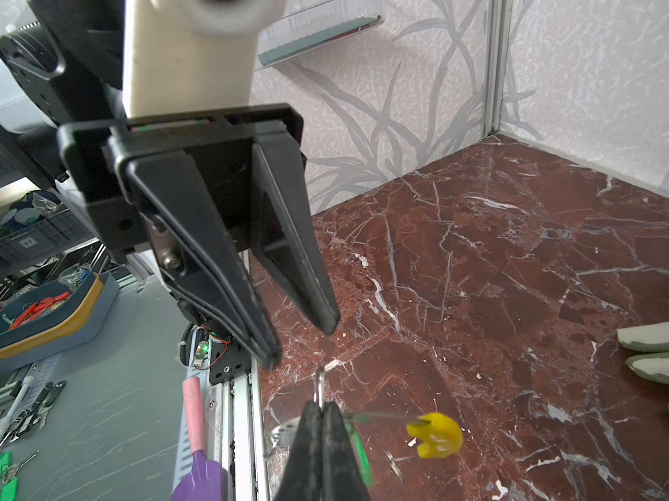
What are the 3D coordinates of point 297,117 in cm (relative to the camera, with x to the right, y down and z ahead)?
(-2.0, -6.4, 14.6)

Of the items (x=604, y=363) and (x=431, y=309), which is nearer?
(x=604, y=363)

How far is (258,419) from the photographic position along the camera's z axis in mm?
394

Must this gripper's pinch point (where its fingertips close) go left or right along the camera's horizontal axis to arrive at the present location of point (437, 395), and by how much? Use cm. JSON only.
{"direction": "right", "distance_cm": 13.4}

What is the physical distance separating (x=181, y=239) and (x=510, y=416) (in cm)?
38.6

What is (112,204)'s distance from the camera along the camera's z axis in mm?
118

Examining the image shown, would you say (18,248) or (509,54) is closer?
(509,54)

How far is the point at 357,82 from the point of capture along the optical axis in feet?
2.184

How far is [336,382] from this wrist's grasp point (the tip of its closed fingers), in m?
0.336

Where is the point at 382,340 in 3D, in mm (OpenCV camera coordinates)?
(71, 129, 433)

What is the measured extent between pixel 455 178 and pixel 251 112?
634 mm

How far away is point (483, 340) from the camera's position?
0.396 m

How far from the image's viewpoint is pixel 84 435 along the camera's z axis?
44.1 centimetres

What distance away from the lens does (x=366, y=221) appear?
650mm

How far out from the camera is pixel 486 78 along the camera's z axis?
745 millimetres

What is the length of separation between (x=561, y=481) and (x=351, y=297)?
32.1 cm

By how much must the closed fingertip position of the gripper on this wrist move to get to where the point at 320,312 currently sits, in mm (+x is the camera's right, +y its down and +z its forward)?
(1, -29, 17)

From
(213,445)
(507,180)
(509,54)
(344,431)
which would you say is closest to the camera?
(344,431)

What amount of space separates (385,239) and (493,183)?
263 mm

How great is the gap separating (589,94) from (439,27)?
325 millimetres

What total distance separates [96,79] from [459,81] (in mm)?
787

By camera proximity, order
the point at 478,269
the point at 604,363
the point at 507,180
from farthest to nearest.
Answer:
1. the point at 507,180
2. the point at 478,269
3. the point at 604,363

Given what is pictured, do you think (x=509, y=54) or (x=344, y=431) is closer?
(x=344, y=431)

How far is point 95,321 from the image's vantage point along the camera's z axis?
0.607 metres

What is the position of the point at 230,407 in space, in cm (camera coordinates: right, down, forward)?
(-15.9, 22.3, 41.7)

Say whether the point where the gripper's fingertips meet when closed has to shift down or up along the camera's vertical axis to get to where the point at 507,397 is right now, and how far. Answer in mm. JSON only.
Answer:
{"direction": "down", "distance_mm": 110}

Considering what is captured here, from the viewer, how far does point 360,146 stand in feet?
2.463
